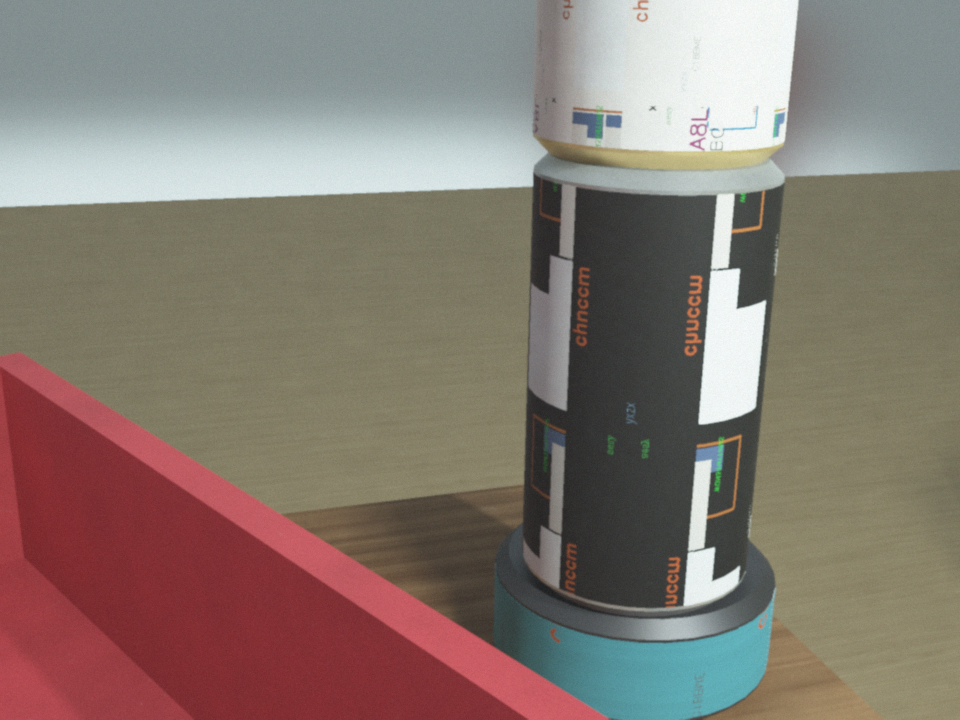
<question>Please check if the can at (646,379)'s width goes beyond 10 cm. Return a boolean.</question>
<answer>False</answer>
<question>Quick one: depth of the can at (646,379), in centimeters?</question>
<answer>28.3</answer>
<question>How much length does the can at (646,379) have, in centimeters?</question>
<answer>12.0</answer>
